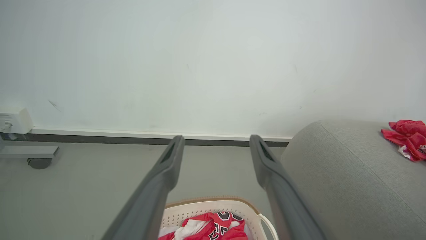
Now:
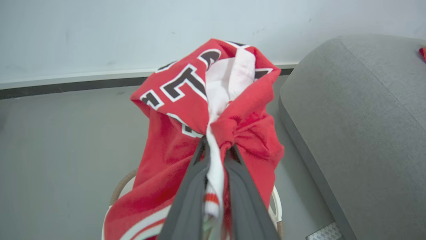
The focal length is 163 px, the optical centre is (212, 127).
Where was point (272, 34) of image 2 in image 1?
[272, 115]
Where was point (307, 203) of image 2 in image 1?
out of view
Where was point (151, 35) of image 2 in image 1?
[185, 110]
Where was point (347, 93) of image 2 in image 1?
[329, 159]
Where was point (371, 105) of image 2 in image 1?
[347, 169]
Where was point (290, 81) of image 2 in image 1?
[287, 151]
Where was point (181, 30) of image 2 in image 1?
[207, 109]
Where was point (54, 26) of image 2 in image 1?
[124, 99]
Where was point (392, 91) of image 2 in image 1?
[360, 158]
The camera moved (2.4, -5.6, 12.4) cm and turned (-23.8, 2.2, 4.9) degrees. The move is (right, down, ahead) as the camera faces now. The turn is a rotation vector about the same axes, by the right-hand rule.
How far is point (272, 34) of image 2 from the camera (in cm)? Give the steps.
In image 1: (272, 115)
Lens distortion: small
Without the rotation = (272, 115) rotated by (23.8, -2.2, -4.9) degrees = (268, 35)
Disparity in x = 268 − 272 = -4 px, too small to triangulate
Depth by eye ≈ 57.9 cm
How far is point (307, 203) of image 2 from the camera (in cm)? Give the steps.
In image 1: out of view, so can't triangulate
Depth by eye ≈ 49.1 cm
